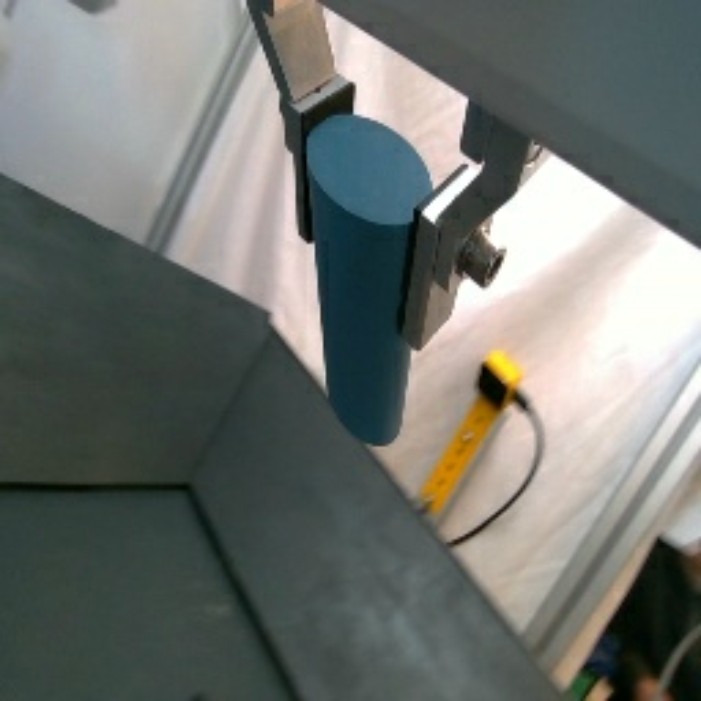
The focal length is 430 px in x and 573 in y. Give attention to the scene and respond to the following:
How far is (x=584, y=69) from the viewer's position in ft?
0.20

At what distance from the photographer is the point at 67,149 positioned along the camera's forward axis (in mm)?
862

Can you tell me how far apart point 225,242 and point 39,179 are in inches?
14.58

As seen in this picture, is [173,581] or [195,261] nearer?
[173,581]

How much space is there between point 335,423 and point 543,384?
0.28m

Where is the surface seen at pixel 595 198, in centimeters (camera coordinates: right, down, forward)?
(34.4, -15.8, 57.6)

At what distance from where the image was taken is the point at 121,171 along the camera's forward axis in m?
0.95

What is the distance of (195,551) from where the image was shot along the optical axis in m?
0.47

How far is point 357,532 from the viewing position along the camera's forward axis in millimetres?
501

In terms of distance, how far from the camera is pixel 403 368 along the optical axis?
15.8 cm

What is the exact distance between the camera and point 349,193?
0.12 m

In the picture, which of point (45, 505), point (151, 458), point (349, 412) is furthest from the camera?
point (151, 458)

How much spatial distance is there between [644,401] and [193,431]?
55.2 centimetres

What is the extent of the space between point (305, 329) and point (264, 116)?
1.378 ft

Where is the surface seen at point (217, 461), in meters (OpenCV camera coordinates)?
(-0.158, 0.103, 0.544)

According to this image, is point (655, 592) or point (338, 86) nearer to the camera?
point (338, 86)

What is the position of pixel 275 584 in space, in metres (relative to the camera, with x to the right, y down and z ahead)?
(-0.072, 0.188, 0.462)

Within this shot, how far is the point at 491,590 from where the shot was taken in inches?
21.72

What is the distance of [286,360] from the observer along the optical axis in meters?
0.65

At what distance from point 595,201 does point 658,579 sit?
4.176 ft

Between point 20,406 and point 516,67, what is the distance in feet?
1.47

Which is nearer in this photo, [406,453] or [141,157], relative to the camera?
[406,453]

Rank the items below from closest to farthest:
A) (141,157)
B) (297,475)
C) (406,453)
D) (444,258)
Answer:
(444,258), (297,475), (406,453), (141,157)
